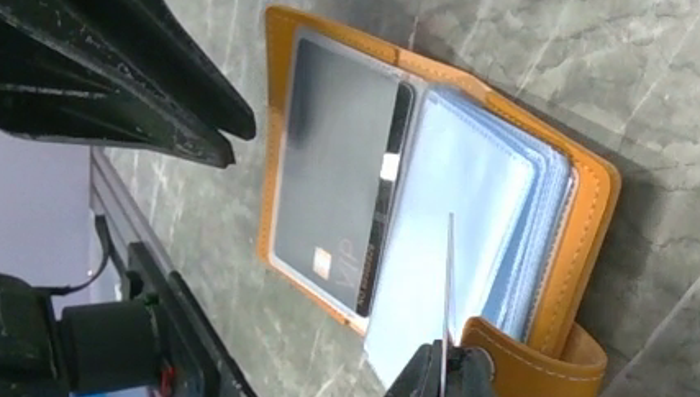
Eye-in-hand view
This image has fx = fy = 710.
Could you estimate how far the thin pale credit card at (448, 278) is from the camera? About 196 mm
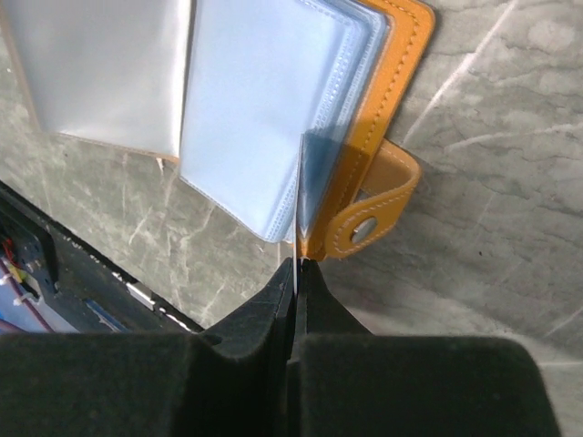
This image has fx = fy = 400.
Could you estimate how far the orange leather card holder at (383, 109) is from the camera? About 124 mm
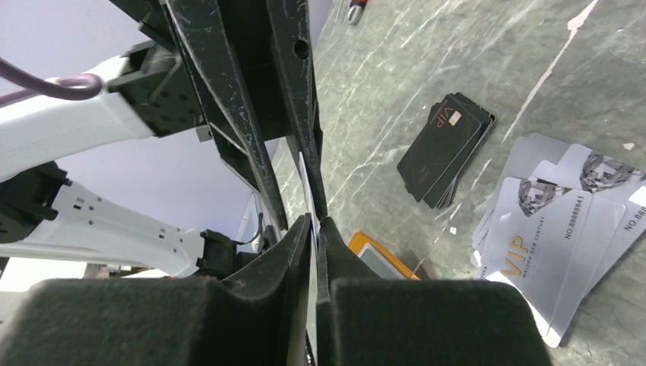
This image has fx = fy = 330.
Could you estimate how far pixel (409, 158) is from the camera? About 318 mm
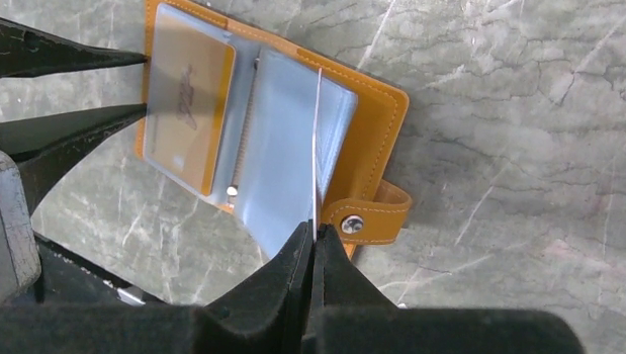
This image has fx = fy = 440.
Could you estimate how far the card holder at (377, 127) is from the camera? About 186 mm
